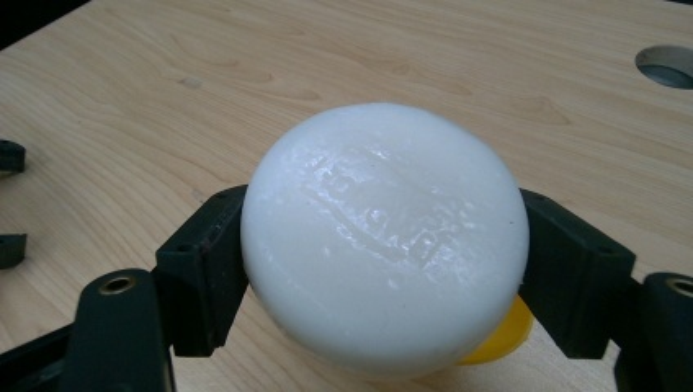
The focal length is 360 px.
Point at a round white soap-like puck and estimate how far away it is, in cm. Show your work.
Position in the image: (386, 232)
Opposite edges: (254, 173), (510, 301)
Size in pixels = √((510 - 254)² + (301 - 173)²) = 286 px
Actual size ≈ 6.2 cm
Distance = focal length · actual size / size in pixels = 360 · 6.2 / 286 = 7.8 cm
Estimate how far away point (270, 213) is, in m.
0.077
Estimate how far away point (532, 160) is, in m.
0.220
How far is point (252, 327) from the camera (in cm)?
18.1
